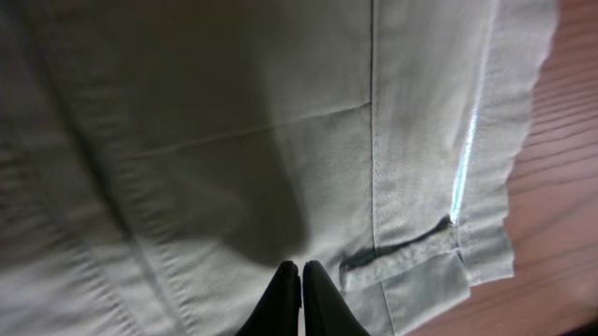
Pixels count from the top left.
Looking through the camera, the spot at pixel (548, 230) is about 7 inches away.
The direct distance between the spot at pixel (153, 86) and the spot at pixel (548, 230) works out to 9 inches.
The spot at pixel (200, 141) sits 4 inches from the camera.
